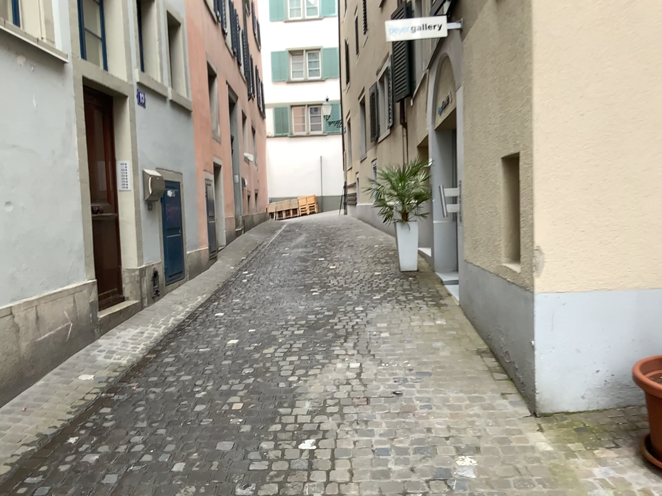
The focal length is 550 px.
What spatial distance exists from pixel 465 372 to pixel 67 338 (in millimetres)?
3075

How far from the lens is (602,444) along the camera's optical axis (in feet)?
9.25

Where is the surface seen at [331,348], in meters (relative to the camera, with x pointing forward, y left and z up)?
(4.53, -0.05, -0.83)

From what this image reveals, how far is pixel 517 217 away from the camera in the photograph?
3.41 m

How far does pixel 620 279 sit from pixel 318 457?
198cm

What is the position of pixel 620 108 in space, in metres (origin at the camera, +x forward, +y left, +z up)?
(3.06, -1.65, 0.78)

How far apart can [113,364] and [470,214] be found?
323 centimetres

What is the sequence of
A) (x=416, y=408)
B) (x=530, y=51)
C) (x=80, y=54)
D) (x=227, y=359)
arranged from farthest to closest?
(x=80, y=54) → (x=227, y=359) → (x=416, y=408) → (x=530, y=51)

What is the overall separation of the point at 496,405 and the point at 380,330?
175 cm

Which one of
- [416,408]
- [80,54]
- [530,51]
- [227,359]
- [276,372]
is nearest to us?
[530,51]

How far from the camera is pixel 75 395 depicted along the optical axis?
3.75m

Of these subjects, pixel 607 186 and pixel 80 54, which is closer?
pixel 607 186

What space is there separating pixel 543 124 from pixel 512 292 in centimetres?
108

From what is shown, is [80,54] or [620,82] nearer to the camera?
[620,82]

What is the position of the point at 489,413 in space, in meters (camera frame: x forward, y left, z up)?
(3.23, -0.96, -0.97)

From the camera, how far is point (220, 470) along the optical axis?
9.00 feet

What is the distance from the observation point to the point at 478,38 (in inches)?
169

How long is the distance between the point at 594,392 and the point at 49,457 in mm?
3063

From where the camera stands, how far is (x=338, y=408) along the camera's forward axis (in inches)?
133

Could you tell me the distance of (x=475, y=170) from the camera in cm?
455

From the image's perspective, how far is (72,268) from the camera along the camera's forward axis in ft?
14.6

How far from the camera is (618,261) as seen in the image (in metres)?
3.15
